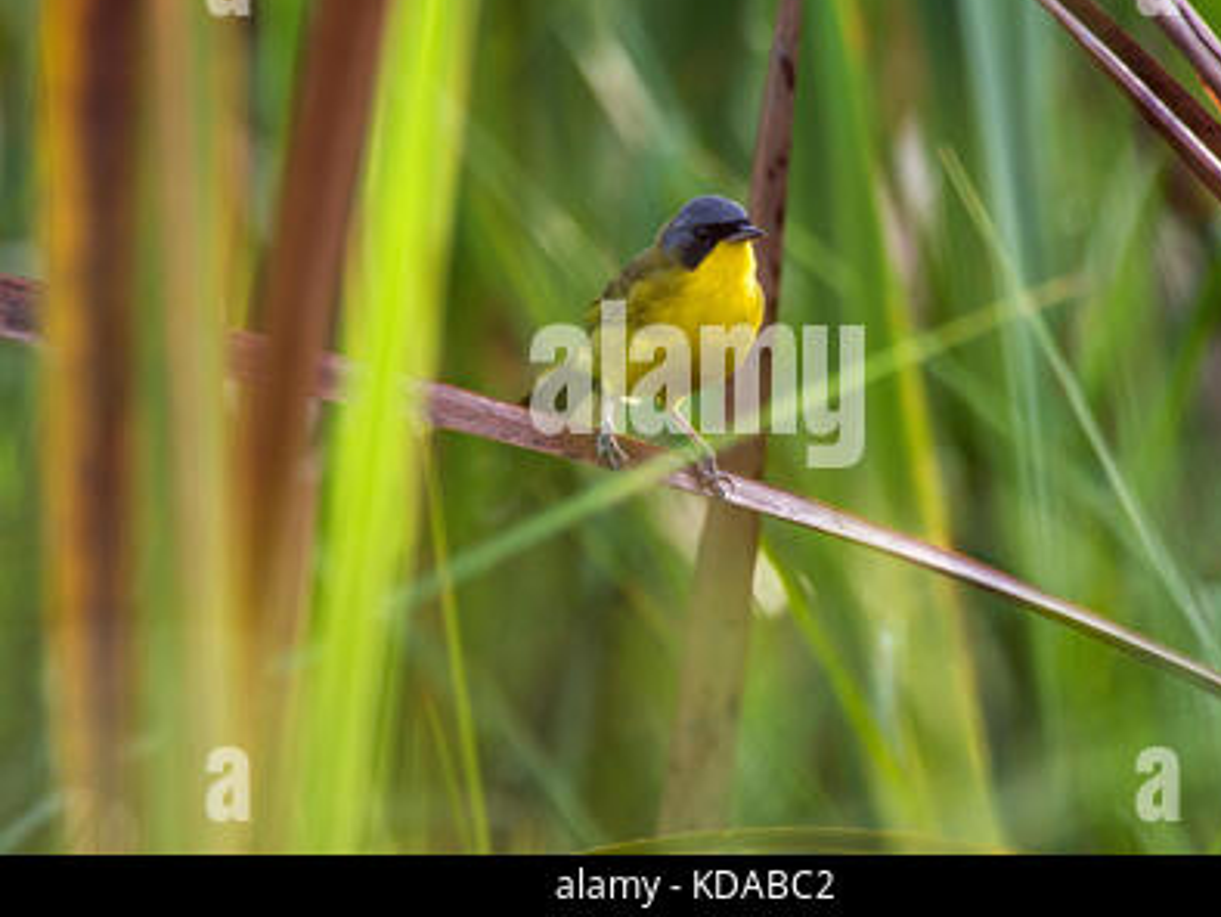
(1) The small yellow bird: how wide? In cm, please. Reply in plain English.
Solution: Just about 4.3 centimetres.
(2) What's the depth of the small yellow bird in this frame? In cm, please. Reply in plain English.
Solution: Around 62.3 centimetres.
